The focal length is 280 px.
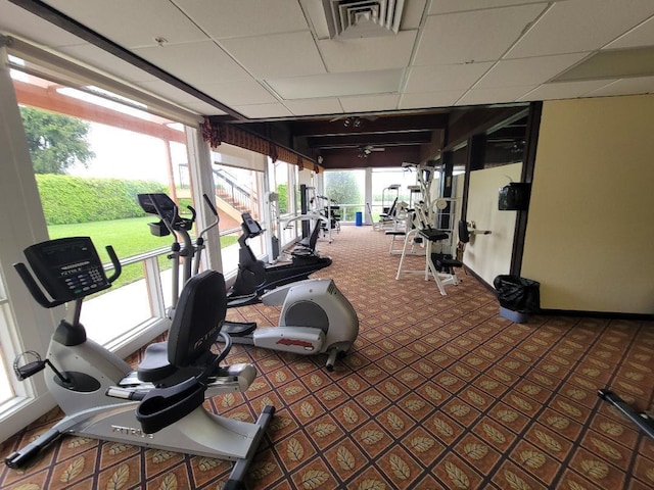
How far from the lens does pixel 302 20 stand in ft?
5.04

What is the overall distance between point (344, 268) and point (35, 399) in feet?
13.1

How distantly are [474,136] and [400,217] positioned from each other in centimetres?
326

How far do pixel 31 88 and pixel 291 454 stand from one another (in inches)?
113

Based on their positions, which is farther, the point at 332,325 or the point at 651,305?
the point at 651,305

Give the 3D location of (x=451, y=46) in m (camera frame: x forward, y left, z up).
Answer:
(1.81, -0.81, 1.30)

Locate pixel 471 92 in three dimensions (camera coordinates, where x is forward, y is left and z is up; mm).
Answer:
(2684, -1405, 1484)

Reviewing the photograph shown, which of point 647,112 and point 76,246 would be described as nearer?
point 76,246

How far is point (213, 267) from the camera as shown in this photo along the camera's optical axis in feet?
12.3

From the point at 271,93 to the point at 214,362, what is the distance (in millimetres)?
2423

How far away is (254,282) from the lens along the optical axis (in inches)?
127

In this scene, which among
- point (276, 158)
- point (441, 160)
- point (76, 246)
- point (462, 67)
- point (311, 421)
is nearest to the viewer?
point (76, 246)

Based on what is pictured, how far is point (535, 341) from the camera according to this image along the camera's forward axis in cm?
263

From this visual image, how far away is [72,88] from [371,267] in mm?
4370

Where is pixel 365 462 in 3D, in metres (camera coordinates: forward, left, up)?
(1.47, -0.20, -1.16)

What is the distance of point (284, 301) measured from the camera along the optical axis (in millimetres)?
2465

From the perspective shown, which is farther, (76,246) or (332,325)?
(332,325)

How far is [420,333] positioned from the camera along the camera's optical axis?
2785 millimetres

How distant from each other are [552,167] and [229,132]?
3822 mm

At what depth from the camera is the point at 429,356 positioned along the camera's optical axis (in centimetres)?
239

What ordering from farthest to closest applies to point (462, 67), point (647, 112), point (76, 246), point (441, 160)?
1. point (441, 160)
2. point (647, 112)
3. point (462, 67)
4. point (76, 246)

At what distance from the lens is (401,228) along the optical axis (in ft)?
29.9

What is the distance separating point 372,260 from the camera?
5582 millimetres
